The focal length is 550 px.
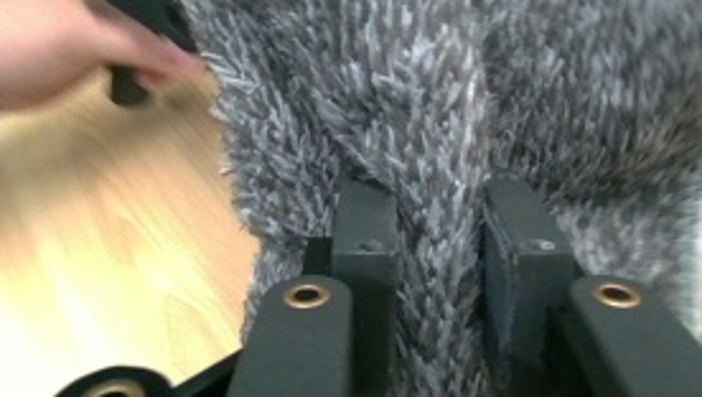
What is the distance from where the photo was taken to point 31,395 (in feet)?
0.883

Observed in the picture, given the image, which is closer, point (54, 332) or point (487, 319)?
point (487, 319)

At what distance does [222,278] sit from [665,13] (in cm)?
21.9

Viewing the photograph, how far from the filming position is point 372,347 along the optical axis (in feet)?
0.256

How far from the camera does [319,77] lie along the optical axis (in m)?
0.090

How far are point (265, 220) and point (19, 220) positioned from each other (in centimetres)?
28.4

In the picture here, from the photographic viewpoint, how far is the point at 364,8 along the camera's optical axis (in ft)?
0.276

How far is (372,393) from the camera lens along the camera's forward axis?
7.9 cm

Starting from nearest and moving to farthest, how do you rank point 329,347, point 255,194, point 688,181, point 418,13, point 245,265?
point 329,347
point 418,13
point 255,194
point 688,181
point 245,265

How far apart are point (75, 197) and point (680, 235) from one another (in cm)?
30.9

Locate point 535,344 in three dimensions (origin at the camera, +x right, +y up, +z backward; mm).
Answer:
(26, -20, -77)

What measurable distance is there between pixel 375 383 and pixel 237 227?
8.51 inches

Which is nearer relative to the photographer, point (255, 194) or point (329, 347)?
point (329, 347)

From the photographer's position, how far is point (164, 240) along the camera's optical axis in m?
0.295

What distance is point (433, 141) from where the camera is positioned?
87 mm

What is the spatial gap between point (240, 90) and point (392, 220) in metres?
0.036

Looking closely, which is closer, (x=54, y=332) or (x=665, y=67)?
(x=665, y=67)

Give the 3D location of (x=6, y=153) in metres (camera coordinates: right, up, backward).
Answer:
(-0.218, 0.029, -0.360)

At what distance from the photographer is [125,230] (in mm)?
305

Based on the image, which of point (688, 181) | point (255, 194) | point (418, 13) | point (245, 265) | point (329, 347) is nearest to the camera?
point (329, 347)

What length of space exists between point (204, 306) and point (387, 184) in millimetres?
200

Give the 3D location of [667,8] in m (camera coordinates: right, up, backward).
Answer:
(0.072, 0.043, -0.119)

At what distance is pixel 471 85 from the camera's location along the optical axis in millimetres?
87
